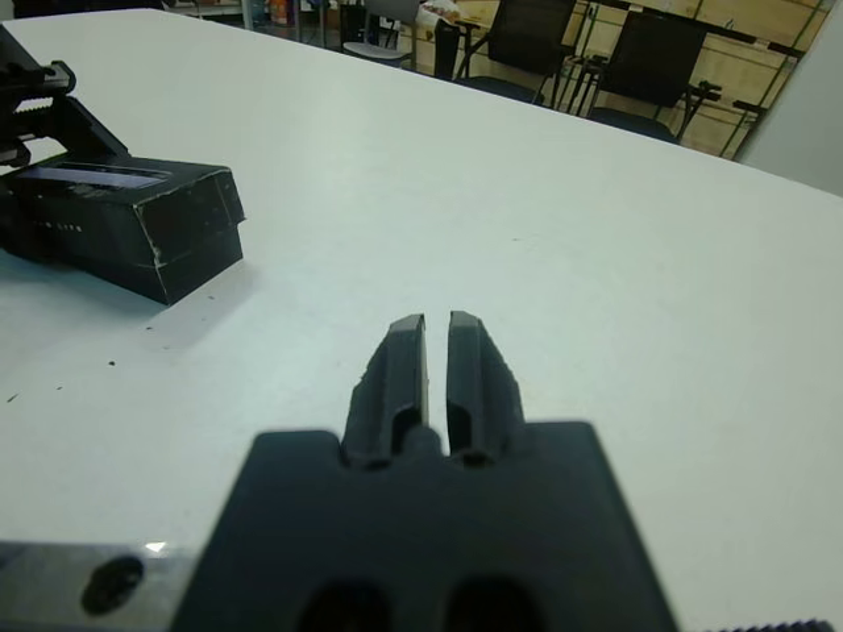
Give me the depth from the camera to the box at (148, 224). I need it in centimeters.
15.2
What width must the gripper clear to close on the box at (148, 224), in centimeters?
6.1
